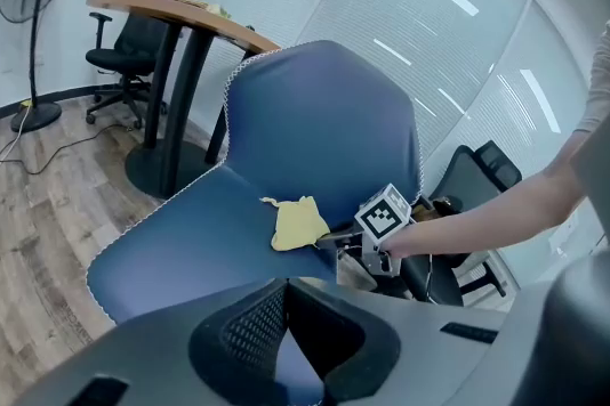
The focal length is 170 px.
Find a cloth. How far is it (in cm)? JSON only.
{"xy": [301, 225], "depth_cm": 38.2}
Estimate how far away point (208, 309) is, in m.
0.062
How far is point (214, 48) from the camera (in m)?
1.005
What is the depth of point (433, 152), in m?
0.819
